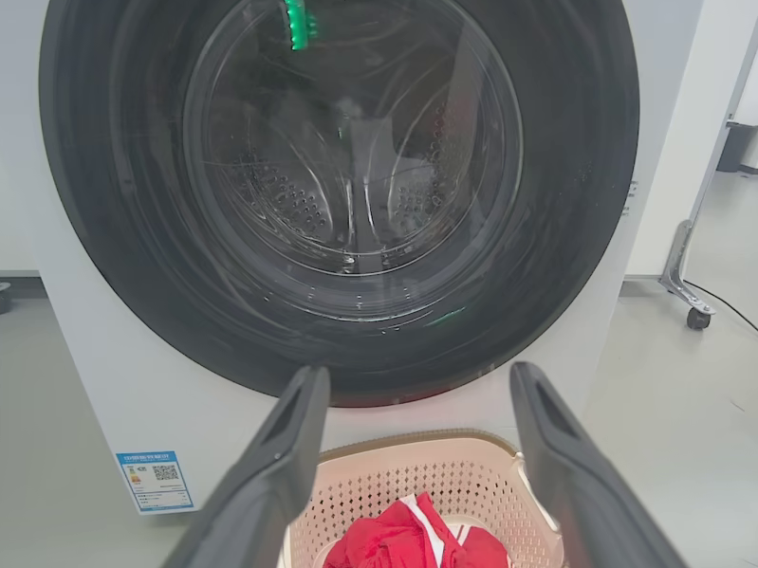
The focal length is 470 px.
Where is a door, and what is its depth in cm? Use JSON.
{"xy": [340, 153], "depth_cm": 42.0}
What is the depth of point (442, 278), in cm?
46.1
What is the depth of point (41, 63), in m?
0.30
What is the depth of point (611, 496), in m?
0.07
